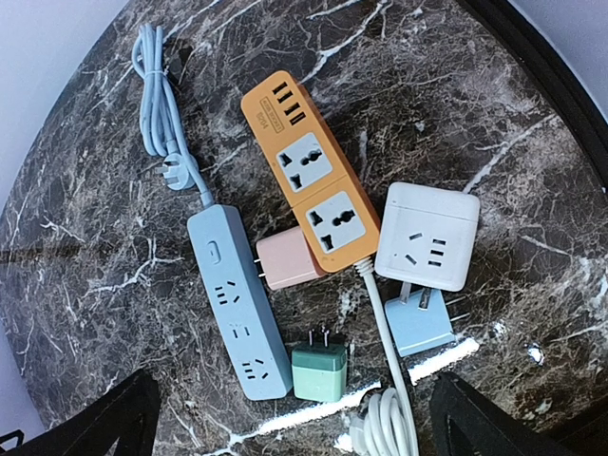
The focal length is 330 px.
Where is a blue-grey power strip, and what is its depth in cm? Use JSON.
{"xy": [236, 304], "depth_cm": 26.2}
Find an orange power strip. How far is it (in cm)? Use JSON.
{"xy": [309, 185], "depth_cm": 23.2}
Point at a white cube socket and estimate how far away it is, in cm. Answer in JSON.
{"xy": [427, 236], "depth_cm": 17.7}
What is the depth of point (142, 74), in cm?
32.4
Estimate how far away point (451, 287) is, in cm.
17.2
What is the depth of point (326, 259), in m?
0.23
